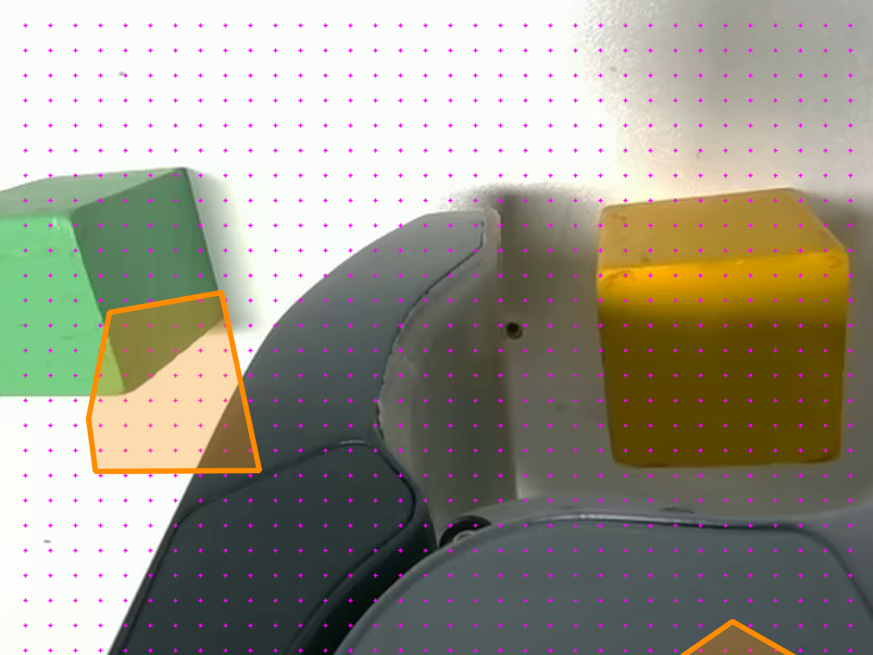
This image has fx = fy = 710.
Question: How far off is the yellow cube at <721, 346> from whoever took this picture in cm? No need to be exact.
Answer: ~12 cm

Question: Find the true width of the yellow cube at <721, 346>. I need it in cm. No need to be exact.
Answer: ~4 cm

